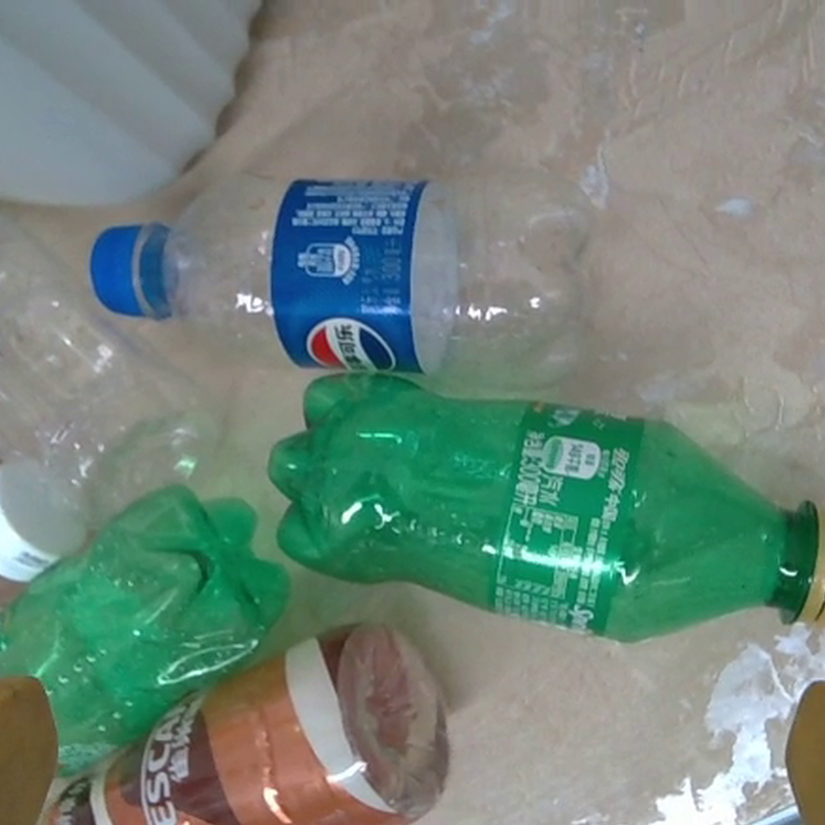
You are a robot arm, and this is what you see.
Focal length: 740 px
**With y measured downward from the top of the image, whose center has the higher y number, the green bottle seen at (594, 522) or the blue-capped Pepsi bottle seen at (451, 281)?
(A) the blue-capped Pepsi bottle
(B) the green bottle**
B

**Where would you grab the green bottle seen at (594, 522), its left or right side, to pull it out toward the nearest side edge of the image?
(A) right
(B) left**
A

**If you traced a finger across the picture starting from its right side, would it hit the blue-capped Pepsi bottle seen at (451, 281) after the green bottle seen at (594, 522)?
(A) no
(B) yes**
B

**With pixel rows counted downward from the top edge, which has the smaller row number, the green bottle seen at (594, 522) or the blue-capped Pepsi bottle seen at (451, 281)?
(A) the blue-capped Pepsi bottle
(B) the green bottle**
A

